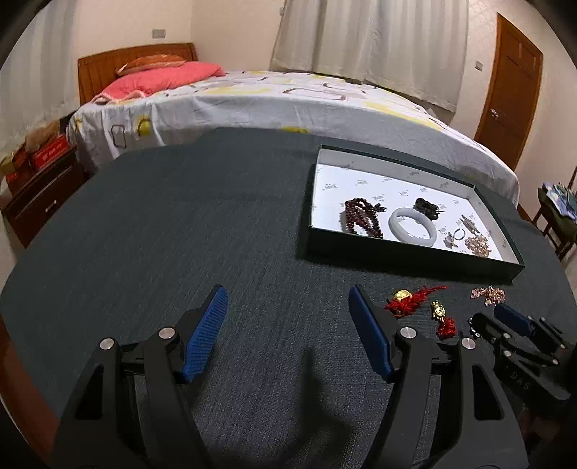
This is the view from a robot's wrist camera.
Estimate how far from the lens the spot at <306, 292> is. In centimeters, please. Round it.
19 centimeters

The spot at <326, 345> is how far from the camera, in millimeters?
152 millimeters

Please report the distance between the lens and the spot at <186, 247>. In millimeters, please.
210 millimeters

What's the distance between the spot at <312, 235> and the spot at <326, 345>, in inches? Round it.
4 inches

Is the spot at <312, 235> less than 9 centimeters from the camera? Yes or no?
no

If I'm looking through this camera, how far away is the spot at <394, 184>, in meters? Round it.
0.33 meters

